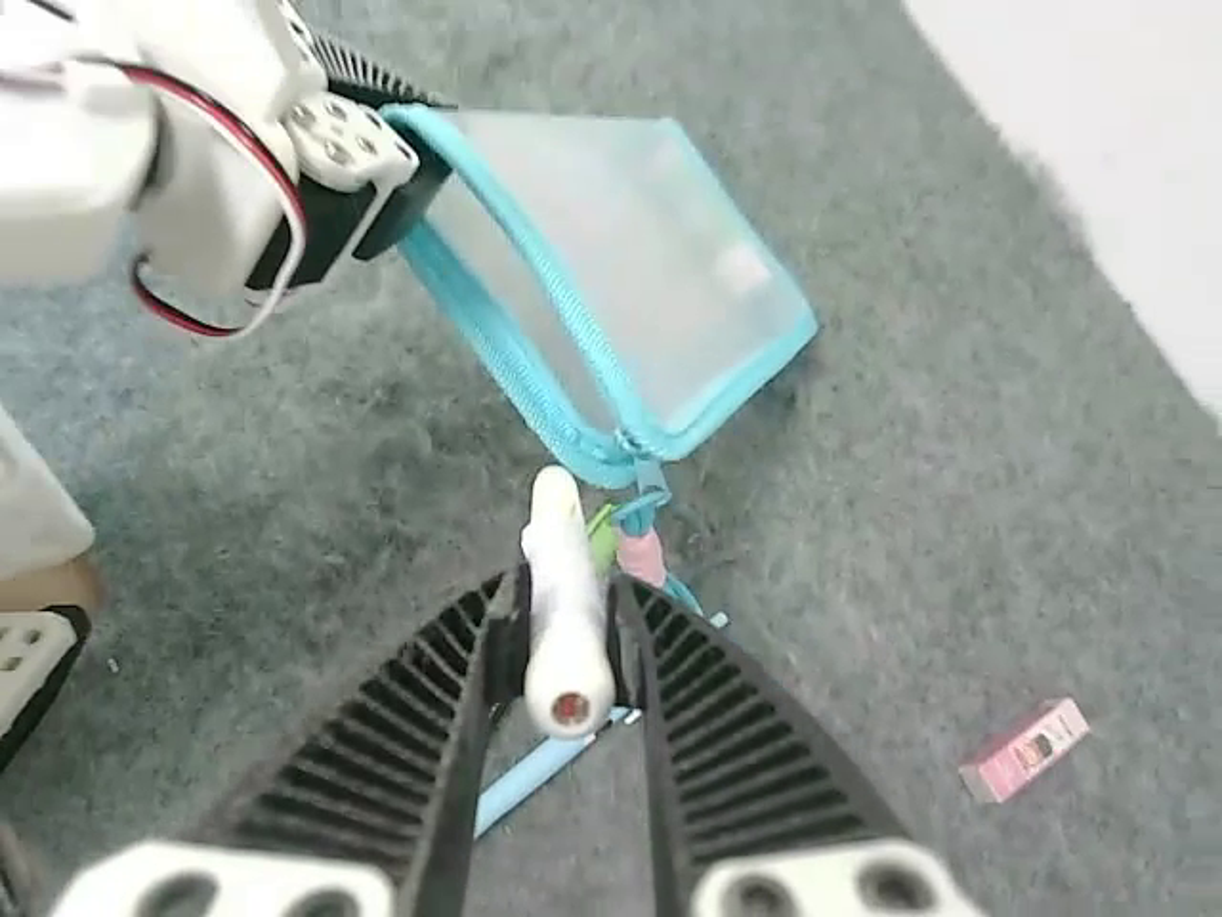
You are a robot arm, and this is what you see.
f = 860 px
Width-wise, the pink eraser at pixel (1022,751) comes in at 2 centimeters.
